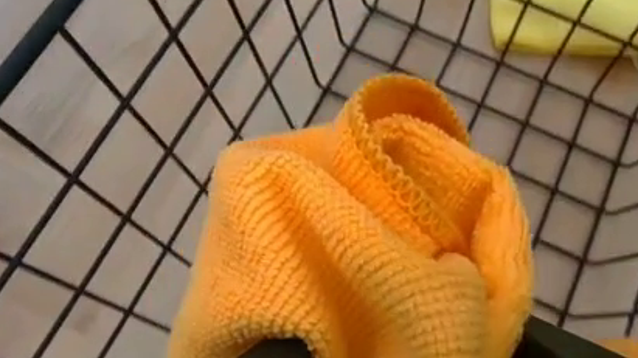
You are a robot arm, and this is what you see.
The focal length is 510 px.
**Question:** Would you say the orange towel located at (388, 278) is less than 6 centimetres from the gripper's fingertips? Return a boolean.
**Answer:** True

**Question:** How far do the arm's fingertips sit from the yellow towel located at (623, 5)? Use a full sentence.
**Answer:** The Euclidean distance from the gripper fingertips to the yellow towel located at (623, 5) is 25.8 centimetres.

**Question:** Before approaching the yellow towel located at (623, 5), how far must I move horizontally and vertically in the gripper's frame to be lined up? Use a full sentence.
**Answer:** The in-plane displacement from the gripper axis to the yellow towel located at (623, 5) amounts to 13.1 centimetres to the right and 8.9 centimetres up.

